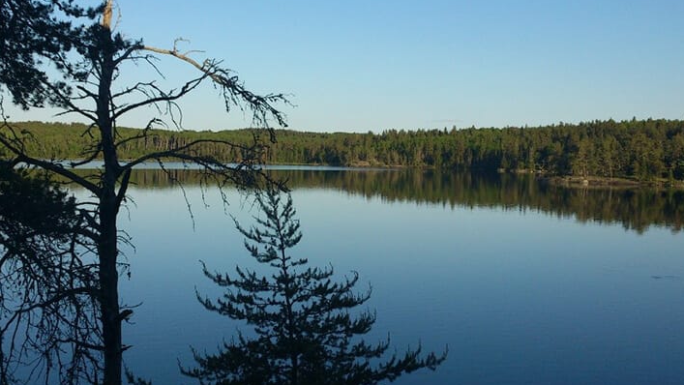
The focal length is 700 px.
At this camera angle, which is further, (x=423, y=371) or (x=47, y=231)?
(x=423, y=371)

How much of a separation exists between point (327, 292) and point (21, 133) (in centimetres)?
711

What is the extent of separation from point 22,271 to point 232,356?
267 inches

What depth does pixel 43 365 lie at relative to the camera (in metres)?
17.8

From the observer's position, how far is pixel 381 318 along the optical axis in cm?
2283

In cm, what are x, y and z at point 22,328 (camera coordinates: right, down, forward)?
(-928, 394, 2063)

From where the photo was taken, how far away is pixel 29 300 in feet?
20.0

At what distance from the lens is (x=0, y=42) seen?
625 cm

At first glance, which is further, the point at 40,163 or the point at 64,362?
the point at 64,362

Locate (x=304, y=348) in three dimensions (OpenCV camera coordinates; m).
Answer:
(-0.65, 2.68, 12.13)

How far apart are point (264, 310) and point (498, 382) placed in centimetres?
757

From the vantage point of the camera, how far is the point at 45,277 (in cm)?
603

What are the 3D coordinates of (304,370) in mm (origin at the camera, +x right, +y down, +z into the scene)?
(-657, 3116, 12341)

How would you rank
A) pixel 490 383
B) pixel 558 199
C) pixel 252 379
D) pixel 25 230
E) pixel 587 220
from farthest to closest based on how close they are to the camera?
pixel 558 199, pixel 587 220, pixel 490 383, pixel 252 379, pixel 25 230

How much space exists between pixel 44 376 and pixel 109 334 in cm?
1213

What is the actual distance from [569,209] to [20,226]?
212 feet

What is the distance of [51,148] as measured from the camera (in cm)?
812

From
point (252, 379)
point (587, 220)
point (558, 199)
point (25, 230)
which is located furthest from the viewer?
point (558, 199)

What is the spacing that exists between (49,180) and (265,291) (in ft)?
21.0

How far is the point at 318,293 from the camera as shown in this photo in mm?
13007

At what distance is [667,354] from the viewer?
20.4 metres

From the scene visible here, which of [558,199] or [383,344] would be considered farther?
[558,199]

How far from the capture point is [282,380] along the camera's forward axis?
12434mm
